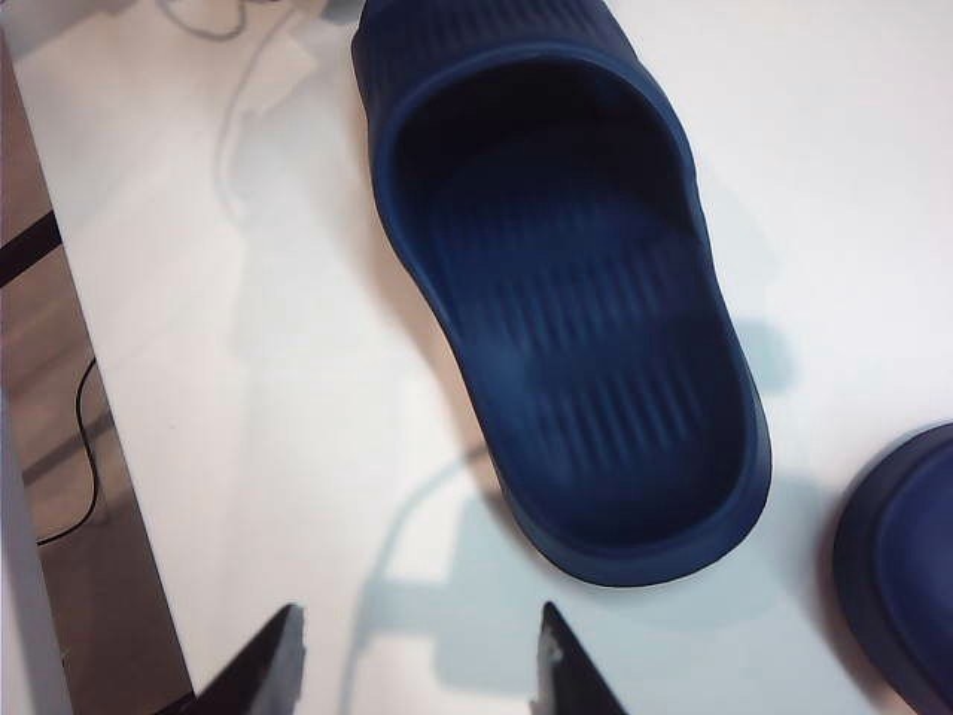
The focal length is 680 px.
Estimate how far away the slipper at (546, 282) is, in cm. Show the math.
Physical size ≈ 9.4 cm
Edge pixels: (436, 313), (706, 238)
Size in the image = √((706 - 436)² + (313 - 238)²) = 280 px
Distance from the camera = focal length × physical size / size in the image = 680 × 9.4 / 280 = 22.8 cm
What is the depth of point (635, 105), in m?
0.24
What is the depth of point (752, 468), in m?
0.20
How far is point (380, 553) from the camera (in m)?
0.24
